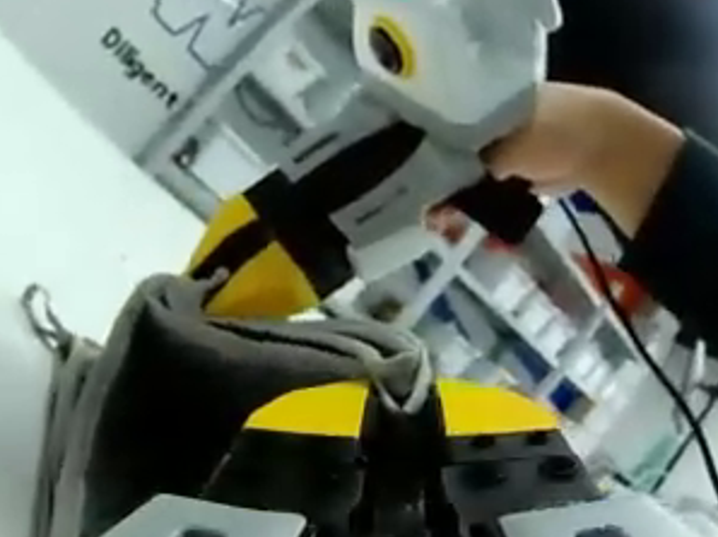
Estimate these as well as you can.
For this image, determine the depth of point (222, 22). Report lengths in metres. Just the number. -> 2.429
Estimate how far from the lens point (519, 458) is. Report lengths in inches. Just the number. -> 3.5
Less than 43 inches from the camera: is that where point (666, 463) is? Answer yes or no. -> No.
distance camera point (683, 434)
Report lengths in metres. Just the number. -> 1.868
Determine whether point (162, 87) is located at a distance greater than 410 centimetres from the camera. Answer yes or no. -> No.
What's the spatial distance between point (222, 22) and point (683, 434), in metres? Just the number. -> 3.048
